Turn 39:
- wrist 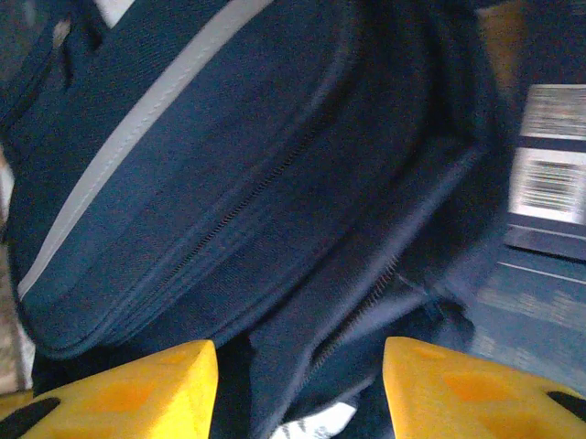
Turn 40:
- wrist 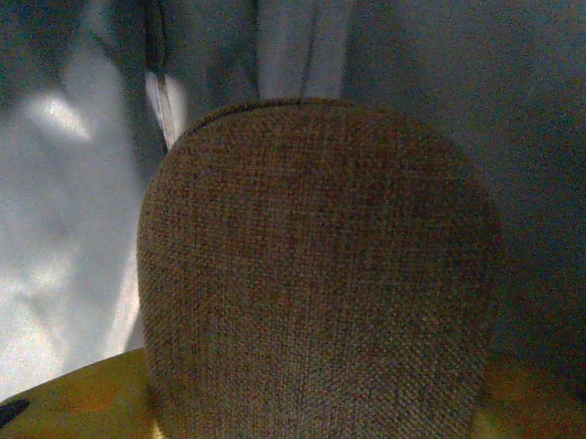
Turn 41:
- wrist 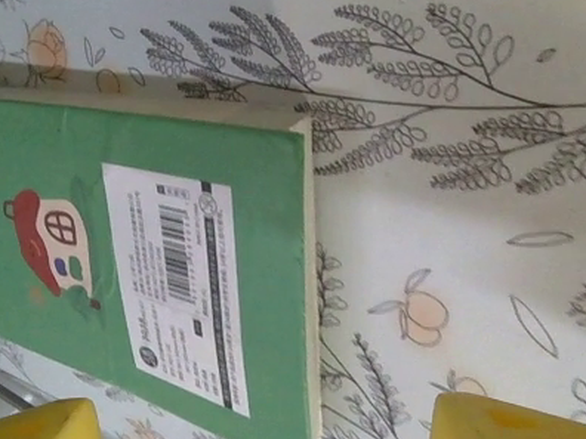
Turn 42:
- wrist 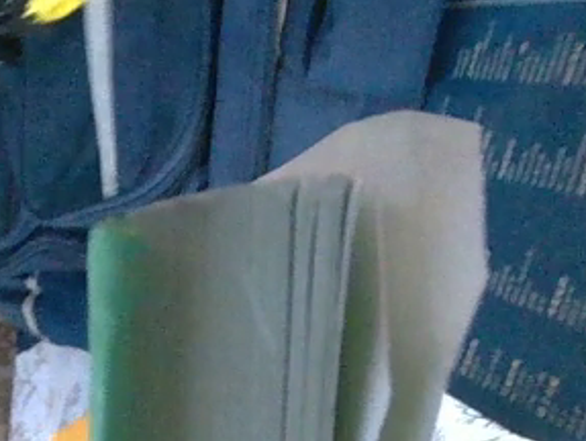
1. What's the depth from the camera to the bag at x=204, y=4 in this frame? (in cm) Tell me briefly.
The bag at x=204, y=4 sits about 29.8 cm away.
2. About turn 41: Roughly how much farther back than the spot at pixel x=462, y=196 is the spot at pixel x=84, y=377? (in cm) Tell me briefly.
Just about 10.8 cm.
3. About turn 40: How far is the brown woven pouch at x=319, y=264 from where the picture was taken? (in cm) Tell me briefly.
Close to 6.1 cm.
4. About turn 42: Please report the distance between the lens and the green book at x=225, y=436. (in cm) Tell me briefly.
4.9 cm from the camera.
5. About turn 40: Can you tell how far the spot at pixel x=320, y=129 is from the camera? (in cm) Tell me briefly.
6.3 cm.
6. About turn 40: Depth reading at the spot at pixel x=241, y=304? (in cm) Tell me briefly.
The spot at pixel x=241, y=304 sits about 6.3 cm away.
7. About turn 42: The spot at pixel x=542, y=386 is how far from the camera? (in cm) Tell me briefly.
Around 21.7 cm.
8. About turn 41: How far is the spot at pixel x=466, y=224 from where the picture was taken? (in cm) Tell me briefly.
About 11.5 cm from the camera.
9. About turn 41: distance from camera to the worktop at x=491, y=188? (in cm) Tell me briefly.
Looks like 11.0 cm.
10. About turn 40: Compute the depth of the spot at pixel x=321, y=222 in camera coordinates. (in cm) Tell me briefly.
Roughly 6.1 cm.
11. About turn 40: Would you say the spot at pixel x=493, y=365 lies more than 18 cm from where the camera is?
no
